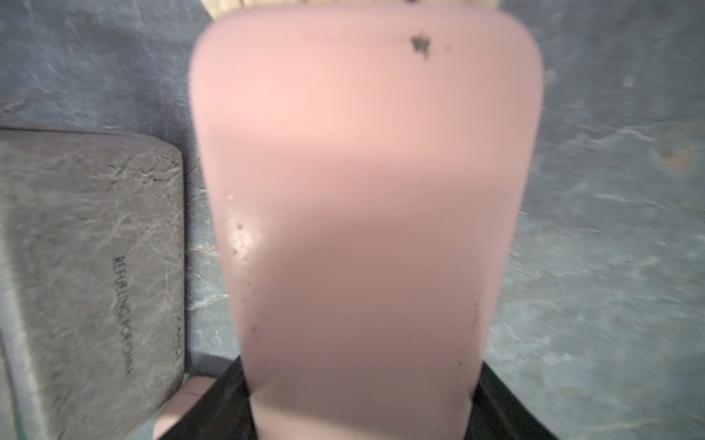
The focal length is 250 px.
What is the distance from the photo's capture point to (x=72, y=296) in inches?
3.71

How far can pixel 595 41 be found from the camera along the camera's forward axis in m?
0.119

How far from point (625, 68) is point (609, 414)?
207 mm

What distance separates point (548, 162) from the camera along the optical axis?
0.133m

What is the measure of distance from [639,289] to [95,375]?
29.2cm

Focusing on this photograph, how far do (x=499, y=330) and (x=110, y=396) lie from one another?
21.8 centimetres

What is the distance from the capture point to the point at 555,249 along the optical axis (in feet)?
0.473

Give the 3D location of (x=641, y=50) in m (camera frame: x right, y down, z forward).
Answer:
(0.139, -0.074, 0.119)

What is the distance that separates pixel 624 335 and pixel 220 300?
0.852 feet

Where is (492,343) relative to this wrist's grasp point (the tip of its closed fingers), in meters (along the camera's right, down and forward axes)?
(0.090, 0.028, 0.065)

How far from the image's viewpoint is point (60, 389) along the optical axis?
0.319ft

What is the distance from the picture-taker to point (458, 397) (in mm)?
65

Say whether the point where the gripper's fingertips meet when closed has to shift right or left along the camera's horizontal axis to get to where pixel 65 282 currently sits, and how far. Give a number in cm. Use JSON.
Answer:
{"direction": "left", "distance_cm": 10.8}

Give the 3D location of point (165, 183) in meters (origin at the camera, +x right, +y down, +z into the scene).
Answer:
(-0.099, -0.015, 0.129)

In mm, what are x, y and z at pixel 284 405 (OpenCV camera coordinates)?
(-19, 50, 69)

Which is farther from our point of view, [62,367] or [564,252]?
[564,252]

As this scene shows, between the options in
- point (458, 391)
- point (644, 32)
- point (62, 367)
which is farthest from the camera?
point (644, 32)

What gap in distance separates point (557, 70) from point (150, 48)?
0.679 feet

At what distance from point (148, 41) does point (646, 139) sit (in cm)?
26.2

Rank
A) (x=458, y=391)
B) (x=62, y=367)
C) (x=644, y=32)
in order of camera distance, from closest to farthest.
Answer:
1. (x=458, y=391)
2. (x=62, y=367)
3. (x=644, y=32)

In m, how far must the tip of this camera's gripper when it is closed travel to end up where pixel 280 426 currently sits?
0.034

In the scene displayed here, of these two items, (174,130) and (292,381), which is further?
(174,130)

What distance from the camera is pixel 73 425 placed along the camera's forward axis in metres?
0.106

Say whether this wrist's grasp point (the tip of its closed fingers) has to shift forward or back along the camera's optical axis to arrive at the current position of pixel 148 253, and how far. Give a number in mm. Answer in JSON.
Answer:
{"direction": "forward", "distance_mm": 31}

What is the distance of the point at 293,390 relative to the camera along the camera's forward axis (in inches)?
2.65

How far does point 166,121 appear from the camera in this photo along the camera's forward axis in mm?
136

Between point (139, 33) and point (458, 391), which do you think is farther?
point (139, 33)
